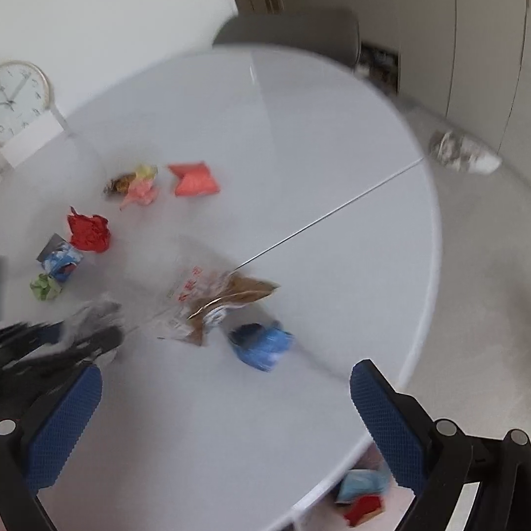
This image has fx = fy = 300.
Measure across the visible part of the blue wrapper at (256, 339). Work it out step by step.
True size ≈ 4.6 cm
Edges: (240, 324), (279, 360)
Apparent size = √((279 − 240)² + (360 − 324)²) = 53 px
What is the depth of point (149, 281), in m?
0.334
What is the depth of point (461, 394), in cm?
73.1
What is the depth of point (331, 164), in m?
0.349
